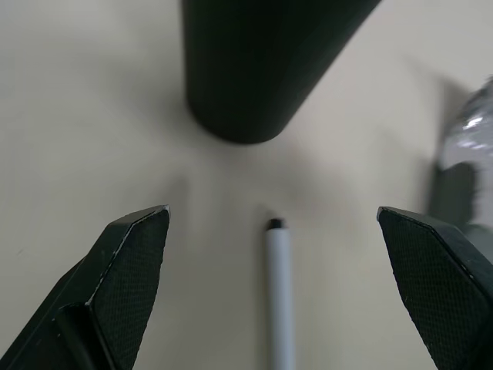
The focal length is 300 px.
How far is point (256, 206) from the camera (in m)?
0.158
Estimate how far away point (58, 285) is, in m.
0.061
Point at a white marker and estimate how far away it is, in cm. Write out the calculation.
Location: (278, 234)
Edge pixels: (270, 295), (291, 294)
Apparent span = √((291 − 270)² + (295 − 294)²) = 21 px
Real span ≈ 1.0 cm
Depth = focal length × real span ÷ apparent span = 300 × 1.0 ÷ 21 = 14.3 cm
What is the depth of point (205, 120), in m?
0.161
